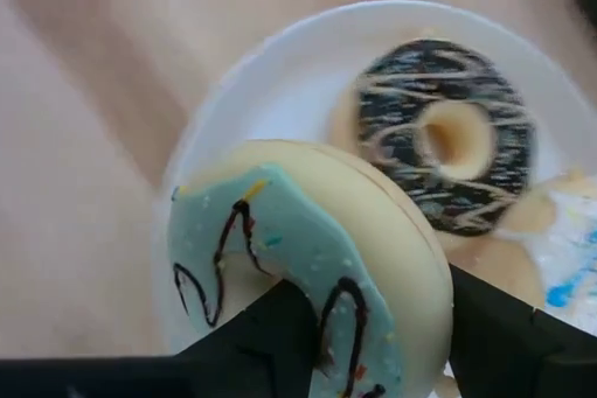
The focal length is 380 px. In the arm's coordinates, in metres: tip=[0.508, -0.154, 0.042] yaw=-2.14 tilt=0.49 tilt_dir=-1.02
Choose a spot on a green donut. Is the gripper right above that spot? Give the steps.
Green donut: pixel (314, 267)
Where the gripper would land: (377, 278)
Error right in the picture ≈ -0.022 m
Error up in the picture ≈ 0.005 m
Picture right, in the arm's axes = (cos(yaw), sin(yaw)) = (cos(-2.14), sin(-2.14)) = (-0.539, -0.842)
Picture up, in the arm's axes = (-sin(yaw), cos(yaw)) = (0.842, -0.539)
Move = error right × picture right + error up × picture up = -0.022 × (-0.539, -0.842) + 0.005 × (0.842, -0.539) = (0.016, 0.016) m
Goal = tip + move = (0.508, -0.154) + (0.016, 0.016) = (0.524, -0.138) m
Distance to move = √(0.016² + 0.016²) = 0.023 m
Lined up (within 0.02 m)? 0.023 ≥ 0.02, so no
